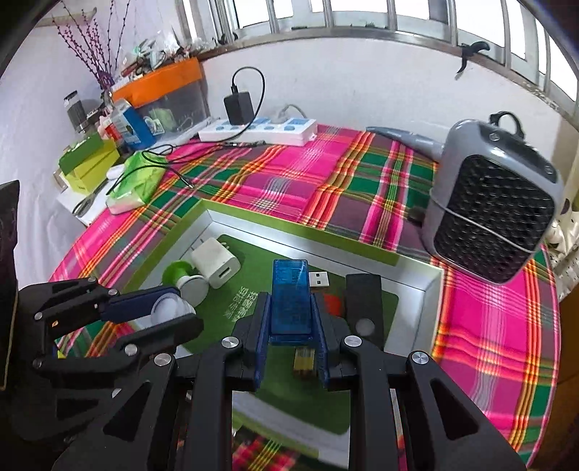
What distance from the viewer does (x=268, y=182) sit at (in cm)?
27.7

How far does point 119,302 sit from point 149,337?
39 mm

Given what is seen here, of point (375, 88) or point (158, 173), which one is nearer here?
point (158, 173)

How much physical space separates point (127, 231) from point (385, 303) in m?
0.35

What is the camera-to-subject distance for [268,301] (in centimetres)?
11.1

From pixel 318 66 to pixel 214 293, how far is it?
51.4 centimetres

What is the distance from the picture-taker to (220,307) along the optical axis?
17.8 cm

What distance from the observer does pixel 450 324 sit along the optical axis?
13.7 cm

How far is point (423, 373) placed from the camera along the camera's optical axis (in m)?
0.06

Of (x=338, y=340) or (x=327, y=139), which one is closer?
(x=338, y=340)

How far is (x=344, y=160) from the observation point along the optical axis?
0.999 ft

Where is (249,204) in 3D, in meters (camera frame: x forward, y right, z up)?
(0.264, -0.047, 0.046)

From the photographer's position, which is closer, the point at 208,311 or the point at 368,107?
the point at 208,311

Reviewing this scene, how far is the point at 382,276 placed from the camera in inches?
6.86

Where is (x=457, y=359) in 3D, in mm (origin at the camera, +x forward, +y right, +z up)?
(117, 132, -90)

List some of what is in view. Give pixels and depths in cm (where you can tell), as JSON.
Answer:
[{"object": "USB plug", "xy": [318, 279]}, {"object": "green packet", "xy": [136, 181], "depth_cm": 29.4}, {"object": "flat translucent blue box", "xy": [291, 297], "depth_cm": 11.9}, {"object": "white power strip", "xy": [259, 132], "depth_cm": 36.1}, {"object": "round translucent white cap", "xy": [170, 306], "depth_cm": 12.3}, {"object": "white wall charger", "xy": [216, 266], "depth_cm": 18.1}]

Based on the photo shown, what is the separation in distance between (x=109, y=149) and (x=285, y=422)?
0.70 meters

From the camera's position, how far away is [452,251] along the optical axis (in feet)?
0.49
